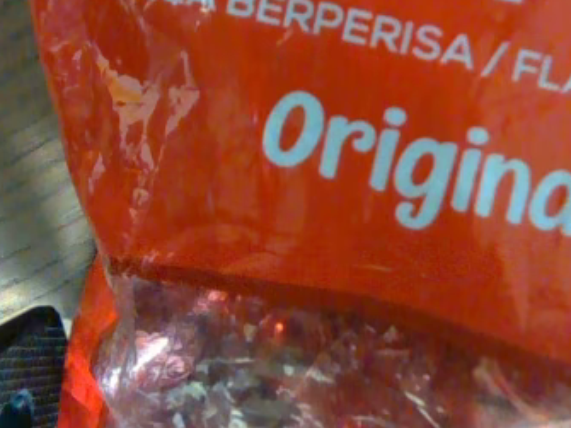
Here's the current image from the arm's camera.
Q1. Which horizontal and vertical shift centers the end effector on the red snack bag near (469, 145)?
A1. 15 millimeters to the right, then 48 millimeters up

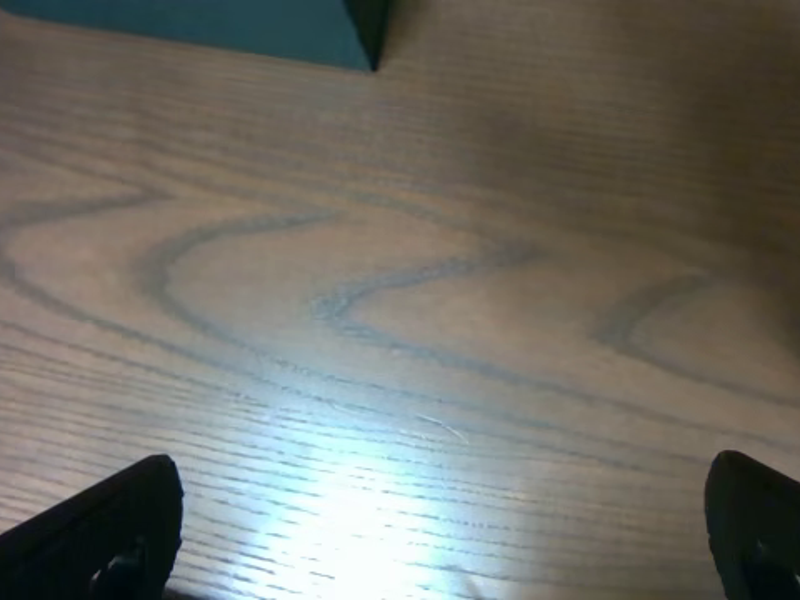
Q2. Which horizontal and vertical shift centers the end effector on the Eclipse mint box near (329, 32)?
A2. 50 millimeters to the left, then 79 millimeters up

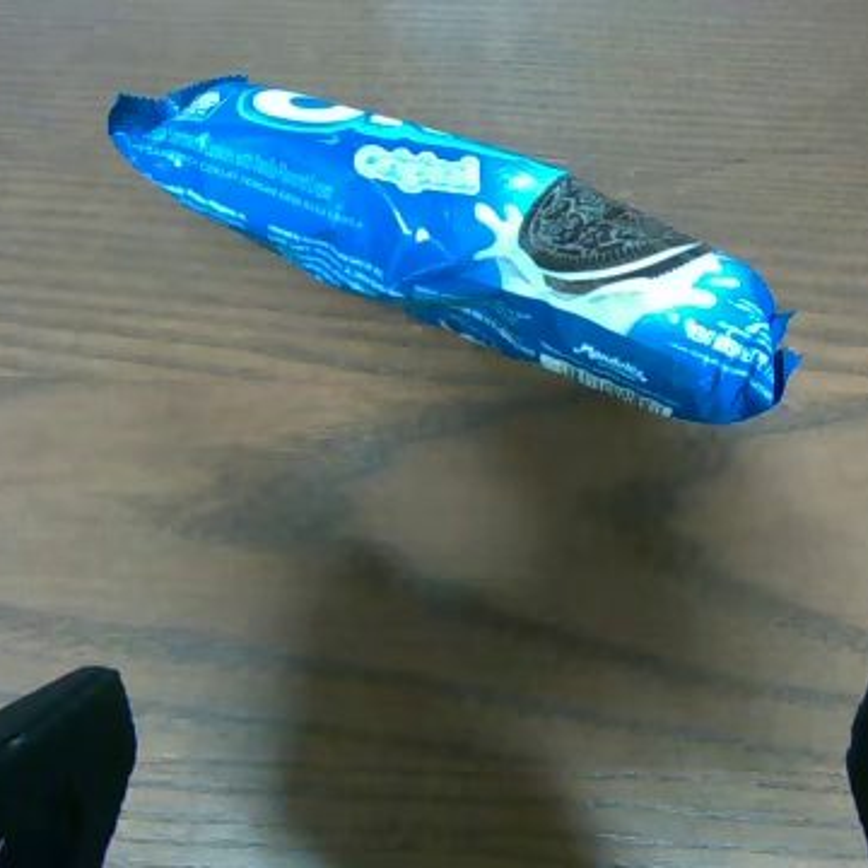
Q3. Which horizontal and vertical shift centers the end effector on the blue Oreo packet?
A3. 8 millimeters to the left, then 33 millimeters up

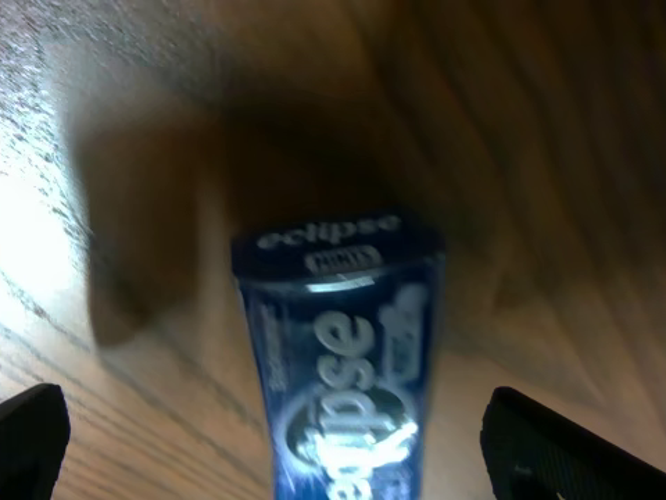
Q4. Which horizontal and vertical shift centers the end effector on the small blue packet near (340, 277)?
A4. 13 millimeters to the right, then 35 millimeters up

